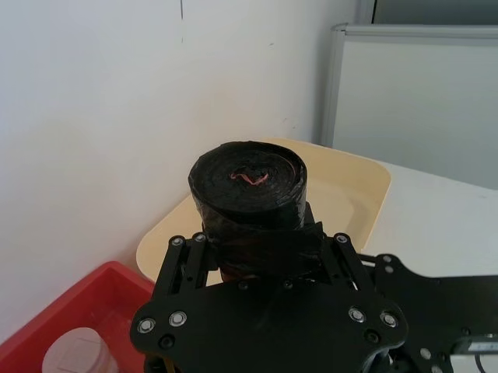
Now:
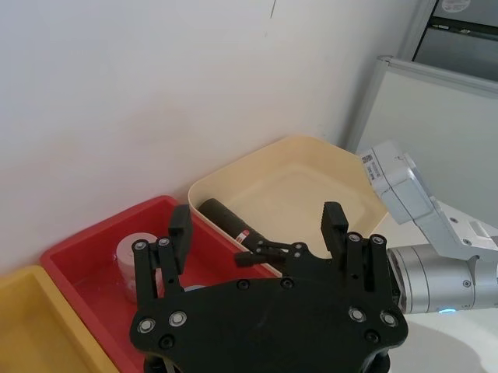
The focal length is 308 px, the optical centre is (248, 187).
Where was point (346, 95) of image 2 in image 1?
[308, 77]
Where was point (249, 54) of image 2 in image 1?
[168, 68]
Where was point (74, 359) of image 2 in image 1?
out of view
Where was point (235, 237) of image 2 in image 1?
hidden
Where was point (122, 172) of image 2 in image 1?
[33, 262]
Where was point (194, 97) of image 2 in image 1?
[107, 140]
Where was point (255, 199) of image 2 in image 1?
hidden
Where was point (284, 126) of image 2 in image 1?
[243, 133]
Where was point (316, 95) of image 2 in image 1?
[272, 89]
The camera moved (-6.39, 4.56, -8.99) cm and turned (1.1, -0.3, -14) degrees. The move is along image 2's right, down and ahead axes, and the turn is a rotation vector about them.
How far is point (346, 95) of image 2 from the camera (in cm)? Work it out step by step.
In image 1: (308, 77)
Lens distortion: small
Corrected for the turn = (308, 77) rotated by (-1.1, 0.3, 14) degrees = (333, 101)
Parallax in x = 333 - 346 = -13 px
Pixels from centre = 333 - 248 = 85 px
Depth = (focal length * move right - pixels from centre * move ahead) / parallax = (308 * (-6.39) - 85 * (-8.99)) / (-13) = (-1968.12 - (-764.15)) / (-13) = -1203.97 / (-13) = 92.6 cm
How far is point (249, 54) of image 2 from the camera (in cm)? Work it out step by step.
In image 1: (168, 68)
Lens distortion: small
Corrected for the turn = (168, 68) rotated by (-1.1, 0.3, 14) degrees = (200, 59)
Parallax in x = 200 - 249 = -49 px
Pixels from centre = 200 - 248 = -48 px
Depth = (focal length * move right - pixels from centre * move ahead) / parallax = (308 * (-6.39) - (-48) * (-8.99)) / (-49) = (-1968.12 - 431.52) / (-49) = -2399.64 / (-49) = 49.0 cm
